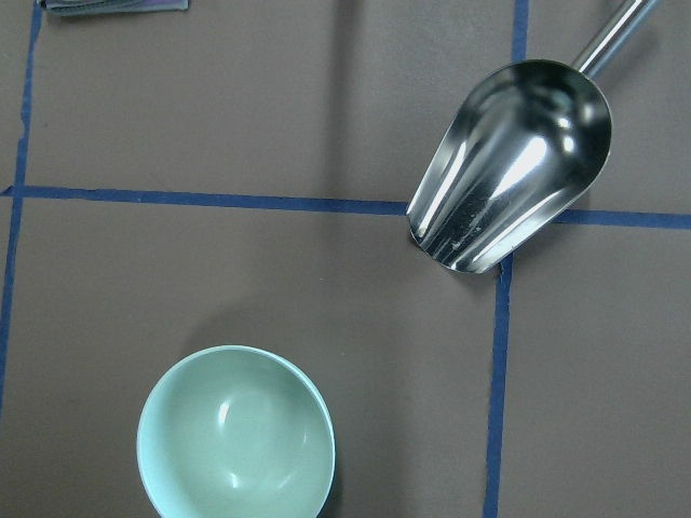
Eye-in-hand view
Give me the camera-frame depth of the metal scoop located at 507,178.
0.337 meters
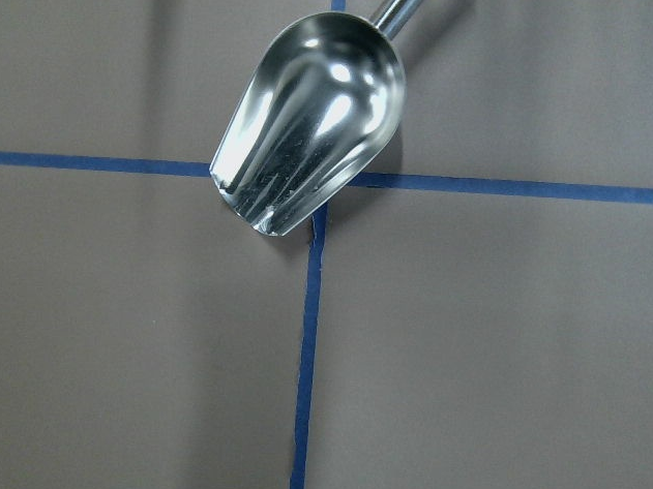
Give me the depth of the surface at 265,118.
0.314 meters
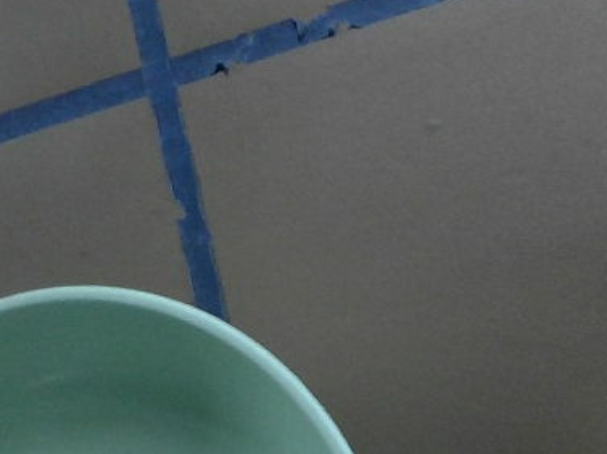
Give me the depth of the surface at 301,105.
0.229 meters
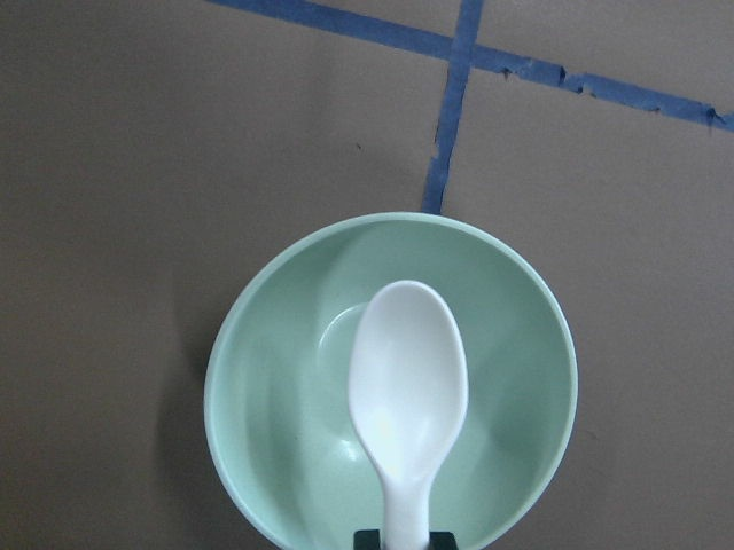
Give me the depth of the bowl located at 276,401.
0.220 meters
